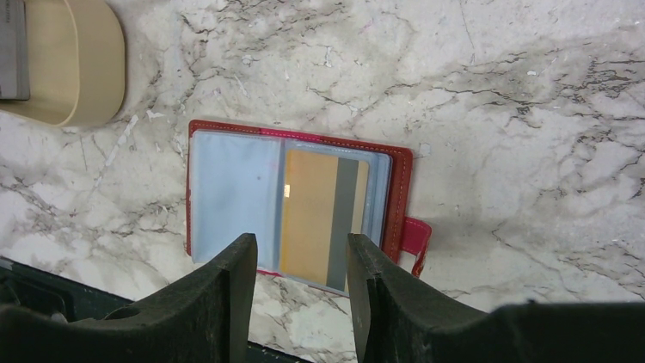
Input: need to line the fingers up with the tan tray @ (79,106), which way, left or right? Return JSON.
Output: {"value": "left"}
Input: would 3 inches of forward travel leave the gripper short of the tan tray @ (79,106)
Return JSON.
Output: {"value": true}
